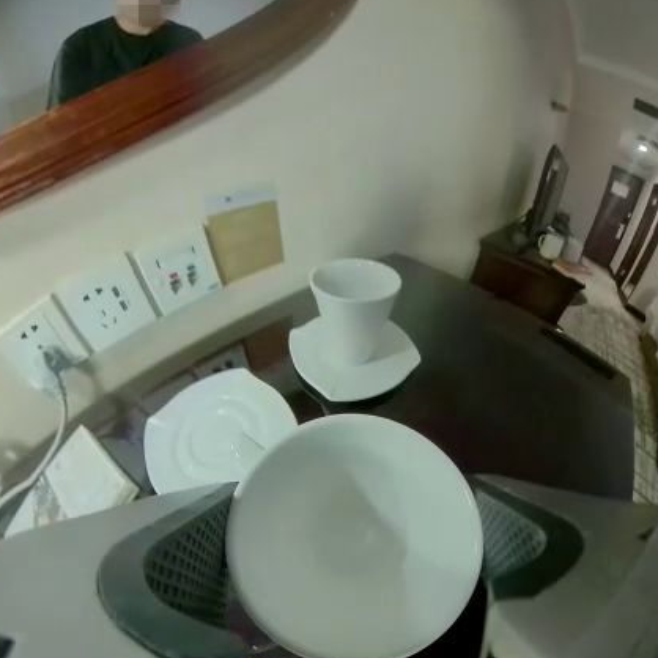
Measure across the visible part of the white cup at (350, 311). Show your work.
Real size ≈ 6.4 cm
Endpoints: (320, 311), (391, 311)
Size in pixels = 391 − 320 = 71 px
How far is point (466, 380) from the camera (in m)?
0.266
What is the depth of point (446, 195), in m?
0.565
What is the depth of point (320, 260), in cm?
39.9
